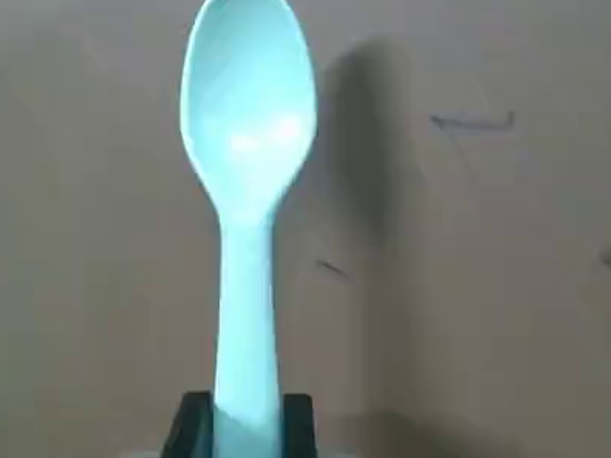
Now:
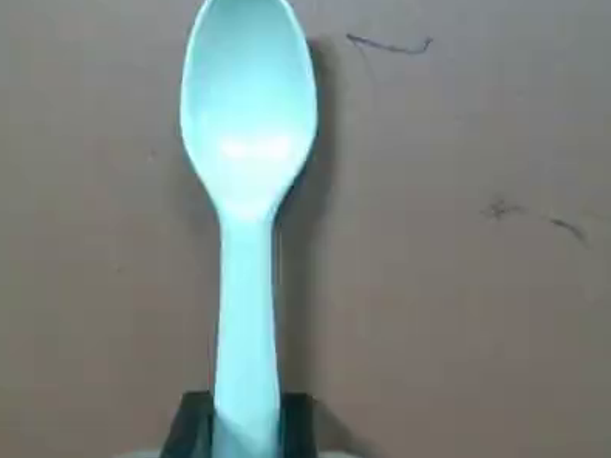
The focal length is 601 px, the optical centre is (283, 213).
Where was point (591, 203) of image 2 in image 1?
out of view
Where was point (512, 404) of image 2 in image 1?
out of view
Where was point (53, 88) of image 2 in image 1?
[161, 198]
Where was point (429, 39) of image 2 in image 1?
[512, 113]
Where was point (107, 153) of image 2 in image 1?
hidden
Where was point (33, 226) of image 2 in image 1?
[172, 318]
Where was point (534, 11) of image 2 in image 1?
out of view
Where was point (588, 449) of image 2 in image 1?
out of view
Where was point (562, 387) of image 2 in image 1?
out of view
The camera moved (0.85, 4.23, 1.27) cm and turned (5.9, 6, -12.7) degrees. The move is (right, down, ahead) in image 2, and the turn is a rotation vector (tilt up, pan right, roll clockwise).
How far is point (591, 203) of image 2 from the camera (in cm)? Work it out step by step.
Same point in image 1: out of view, so can't triangulate
Depth ~ 12.8 cm
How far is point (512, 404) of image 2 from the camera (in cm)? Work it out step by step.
Same point in image 1: out of view, so can't triangulate
Depth ~ 13.6 cm
